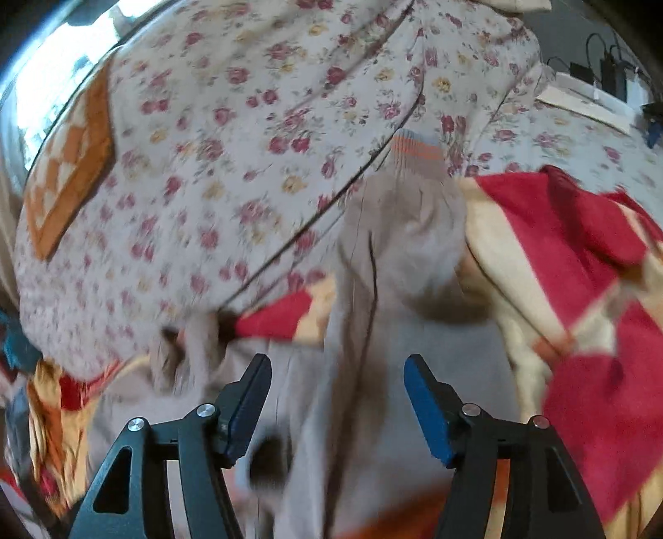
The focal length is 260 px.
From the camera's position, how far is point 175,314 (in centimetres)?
31.3

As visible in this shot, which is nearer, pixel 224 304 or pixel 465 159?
pixel 465 159

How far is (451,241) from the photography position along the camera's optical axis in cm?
18.7

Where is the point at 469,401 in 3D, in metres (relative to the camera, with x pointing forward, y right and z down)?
(0.144, 0.091, 0.072)

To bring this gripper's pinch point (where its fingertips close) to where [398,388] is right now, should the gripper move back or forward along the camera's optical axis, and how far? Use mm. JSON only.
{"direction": "forward", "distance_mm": 43}

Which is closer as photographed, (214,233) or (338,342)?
(338,342)

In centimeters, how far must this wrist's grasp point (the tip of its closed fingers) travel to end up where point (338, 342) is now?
4.8

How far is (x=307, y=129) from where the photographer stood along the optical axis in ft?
0.828

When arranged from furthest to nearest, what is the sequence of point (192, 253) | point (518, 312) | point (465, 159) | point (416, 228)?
point (192, 253)
point (465, 159)
point (416, 228)
point (518, 312)

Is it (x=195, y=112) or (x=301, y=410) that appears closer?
(x=301, y=410)

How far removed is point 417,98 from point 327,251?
0.714 ft

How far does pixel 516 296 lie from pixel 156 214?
42.5cm

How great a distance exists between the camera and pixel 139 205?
0.281m

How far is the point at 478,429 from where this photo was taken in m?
0.062

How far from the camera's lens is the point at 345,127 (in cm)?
24.5

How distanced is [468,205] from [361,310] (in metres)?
0.147

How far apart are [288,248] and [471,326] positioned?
207mm

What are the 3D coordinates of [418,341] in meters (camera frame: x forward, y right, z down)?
(0.195, 0.067, 0.038)

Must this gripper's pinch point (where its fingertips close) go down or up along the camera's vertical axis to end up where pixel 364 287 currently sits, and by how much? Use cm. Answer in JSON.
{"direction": "up", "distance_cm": 4.2}

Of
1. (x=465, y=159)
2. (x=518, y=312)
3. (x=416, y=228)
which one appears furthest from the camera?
(x=465, y=159)

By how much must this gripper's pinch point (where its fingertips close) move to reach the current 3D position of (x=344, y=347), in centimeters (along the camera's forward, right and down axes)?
(5.1, 0.7, 0.2)

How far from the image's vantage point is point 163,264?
296mm

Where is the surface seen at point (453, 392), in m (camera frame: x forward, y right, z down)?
(0.082, 0.044, 0.037)

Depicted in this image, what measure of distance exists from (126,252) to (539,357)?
0.511 metres

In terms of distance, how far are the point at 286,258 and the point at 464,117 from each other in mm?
283

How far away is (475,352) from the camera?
16.6 centimetres

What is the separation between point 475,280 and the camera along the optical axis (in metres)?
0.196
